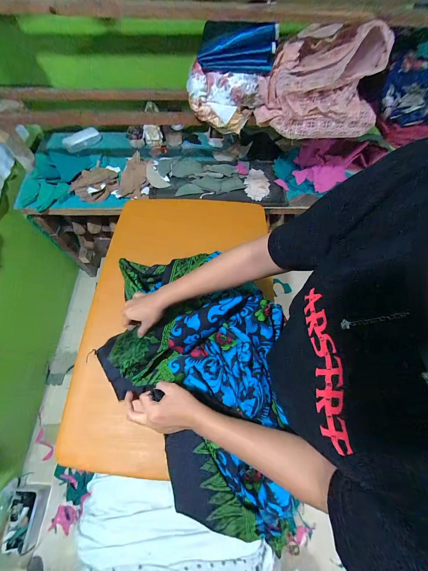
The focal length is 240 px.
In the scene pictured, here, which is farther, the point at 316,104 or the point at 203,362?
the point at 316,104

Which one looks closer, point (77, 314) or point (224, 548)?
point (224, 548)

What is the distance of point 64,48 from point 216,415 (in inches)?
48.59

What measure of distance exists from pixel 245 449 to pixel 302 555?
101.8cm

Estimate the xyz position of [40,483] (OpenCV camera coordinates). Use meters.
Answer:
(-0.747, 0.854, 1.040)

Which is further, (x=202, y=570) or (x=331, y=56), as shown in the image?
(x=331, y=56)

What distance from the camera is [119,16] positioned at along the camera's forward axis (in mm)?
594

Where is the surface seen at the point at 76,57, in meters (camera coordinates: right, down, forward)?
(-0.499, -0.828, 0.877)

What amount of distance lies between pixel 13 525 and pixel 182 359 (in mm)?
1112

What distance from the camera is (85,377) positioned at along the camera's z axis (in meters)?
0.572

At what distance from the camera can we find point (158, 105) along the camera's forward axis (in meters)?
0.934

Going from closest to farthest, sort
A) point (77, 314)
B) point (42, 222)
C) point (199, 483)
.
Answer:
point (199, 483) → point (42, 222) → point (77, 314)

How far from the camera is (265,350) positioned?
50.9 cm

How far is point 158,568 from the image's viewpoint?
48.8 centimetres

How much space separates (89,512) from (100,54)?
1408mm

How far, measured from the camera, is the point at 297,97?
0.640m

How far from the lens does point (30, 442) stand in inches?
43.32

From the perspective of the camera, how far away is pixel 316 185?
0.950 meters

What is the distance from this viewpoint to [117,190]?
3.090 feet

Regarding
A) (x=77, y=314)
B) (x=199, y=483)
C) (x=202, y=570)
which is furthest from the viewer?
(x=77, y=314)

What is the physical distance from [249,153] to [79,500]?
5.392 feet

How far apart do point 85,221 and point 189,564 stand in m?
1.168

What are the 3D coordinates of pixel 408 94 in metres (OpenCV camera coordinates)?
(0.525, -0.515, 0.651)
